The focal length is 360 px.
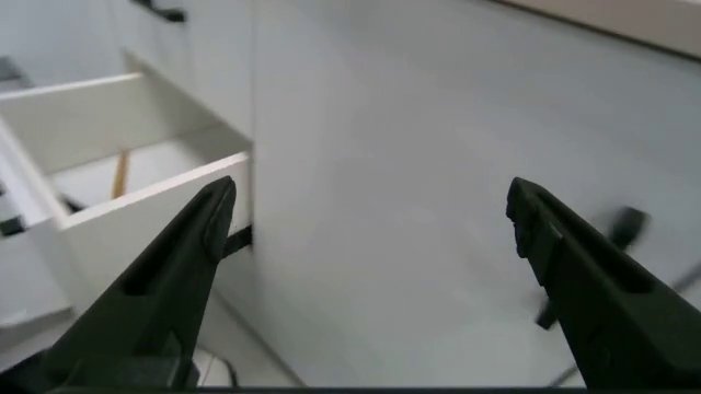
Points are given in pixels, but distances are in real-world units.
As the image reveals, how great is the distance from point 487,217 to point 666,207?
0.332ft

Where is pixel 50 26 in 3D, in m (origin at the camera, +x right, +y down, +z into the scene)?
(-0.717, -0.420, 0.863)

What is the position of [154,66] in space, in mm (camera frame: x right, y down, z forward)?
(-295, -205, 548)

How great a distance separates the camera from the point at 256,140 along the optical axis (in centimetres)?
43.5

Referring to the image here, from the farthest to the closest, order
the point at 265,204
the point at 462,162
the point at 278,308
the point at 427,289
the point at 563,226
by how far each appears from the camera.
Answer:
the point at 278,308 > the point at 265,204 > the point at 427,289 > the point at 462,162 > the point at 563,226

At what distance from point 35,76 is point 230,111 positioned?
1.217 metres

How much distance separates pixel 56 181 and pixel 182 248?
66.3cm

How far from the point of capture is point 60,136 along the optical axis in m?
0.572

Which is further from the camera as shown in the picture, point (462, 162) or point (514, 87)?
point (462, 162)

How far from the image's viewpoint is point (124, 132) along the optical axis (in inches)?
25.30

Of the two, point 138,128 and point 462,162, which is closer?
point 462,162

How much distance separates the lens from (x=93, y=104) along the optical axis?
1.917ft

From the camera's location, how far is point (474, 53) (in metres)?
0.225

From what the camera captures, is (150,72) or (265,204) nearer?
(265,204)

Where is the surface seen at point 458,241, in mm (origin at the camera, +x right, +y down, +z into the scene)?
(92, 35, 291)

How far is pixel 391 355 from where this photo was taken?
41.6cm

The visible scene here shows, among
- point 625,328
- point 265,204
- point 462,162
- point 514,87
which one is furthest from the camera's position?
point 265,204

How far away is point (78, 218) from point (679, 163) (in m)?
0.482

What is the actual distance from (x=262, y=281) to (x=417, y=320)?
30.8 cm

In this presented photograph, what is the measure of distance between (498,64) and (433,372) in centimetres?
31.4

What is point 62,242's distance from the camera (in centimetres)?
35.5

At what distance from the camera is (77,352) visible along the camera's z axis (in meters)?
0.061

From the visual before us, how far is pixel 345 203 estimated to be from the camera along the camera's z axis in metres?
0.366
